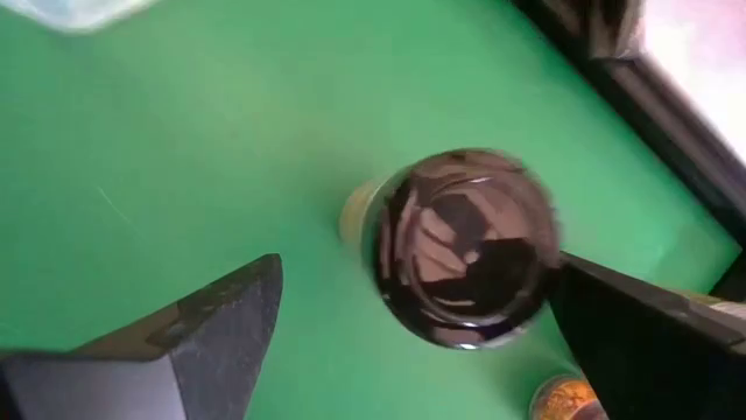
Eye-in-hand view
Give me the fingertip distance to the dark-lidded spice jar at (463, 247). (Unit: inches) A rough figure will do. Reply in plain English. Distance from the claw tips to the dark-lidded spice jar at (463, 247) is estimated at 1 inch.
